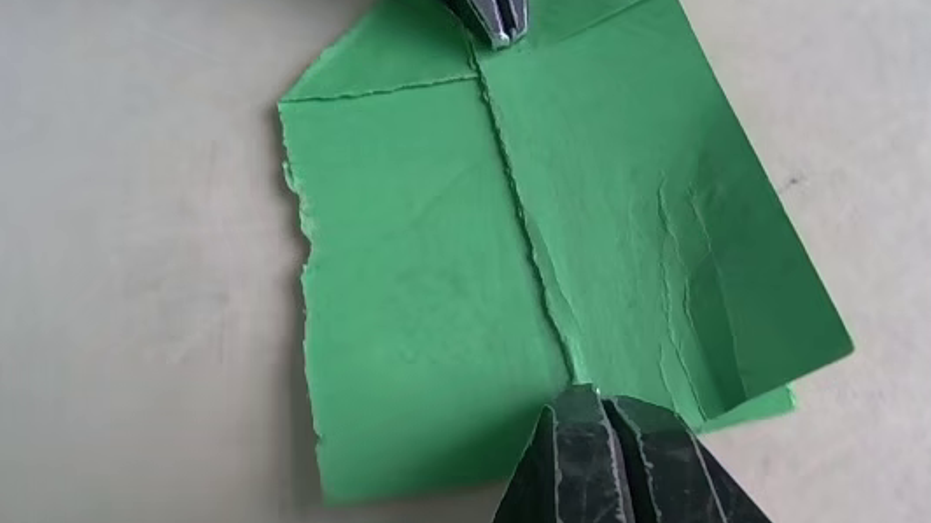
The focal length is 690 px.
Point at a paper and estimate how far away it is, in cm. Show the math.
Pixel: (545, 214)
Opposite edges: (311, 245), (746, 142)
Size in pixels = √((746 − 311)² + (245 − 142)²) = 447 px
Physical size ≈ 7.9 cm
Distance = focal length × physical size ÷ size in pixels = 690 × 7.9 ÷ 447 = 12.2 cm
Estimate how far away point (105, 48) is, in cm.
13.5
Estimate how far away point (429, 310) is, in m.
0.114
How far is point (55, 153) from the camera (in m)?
0.128
